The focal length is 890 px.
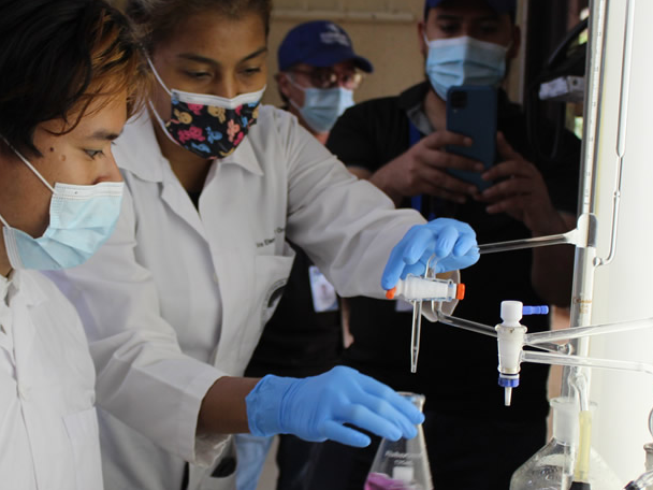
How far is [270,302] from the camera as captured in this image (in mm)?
1744

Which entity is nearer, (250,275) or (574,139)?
(250,275)

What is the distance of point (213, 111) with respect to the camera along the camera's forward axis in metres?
1.55

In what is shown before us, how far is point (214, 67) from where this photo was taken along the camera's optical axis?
153 centimetres

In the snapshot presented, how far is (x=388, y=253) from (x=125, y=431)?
1.84ft

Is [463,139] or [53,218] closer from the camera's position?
[53,218]

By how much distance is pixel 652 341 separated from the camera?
133cm

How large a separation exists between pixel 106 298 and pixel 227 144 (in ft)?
1.14

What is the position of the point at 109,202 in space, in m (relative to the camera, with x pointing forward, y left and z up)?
(1.16, 0.29, 0.06)

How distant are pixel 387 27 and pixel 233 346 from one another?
2376 mm

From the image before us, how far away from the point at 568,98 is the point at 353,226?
591 millimetres

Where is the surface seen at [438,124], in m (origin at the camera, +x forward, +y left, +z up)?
(2.18, -0.27, 0.29)

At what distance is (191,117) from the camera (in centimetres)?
155

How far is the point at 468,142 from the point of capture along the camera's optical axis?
6.42ft

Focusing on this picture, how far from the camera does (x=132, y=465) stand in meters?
1.55

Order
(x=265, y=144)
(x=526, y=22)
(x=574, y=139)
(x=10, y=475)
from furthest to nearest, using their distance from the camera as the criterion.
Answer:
(x=526, y=22)
(x=574, y=139)
(x=265, y=144)
(x=10, y=475)

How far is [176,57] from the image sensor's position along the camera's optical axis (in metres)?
1.53

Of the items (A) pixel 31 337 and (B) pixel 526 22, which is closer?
(A) pixel 31 337

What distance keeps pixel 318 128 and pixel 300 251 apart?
2.53ft

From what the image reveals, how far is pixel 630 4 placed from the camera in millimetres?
1133

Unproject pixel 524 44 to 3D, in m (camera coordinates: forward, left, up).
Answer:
(3.21, -0.69, 0.70)

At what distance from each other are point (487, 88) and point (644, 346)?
80 centimetres

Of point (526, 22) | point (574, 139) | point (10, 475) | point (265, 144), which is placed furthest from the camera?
point (526, 22)
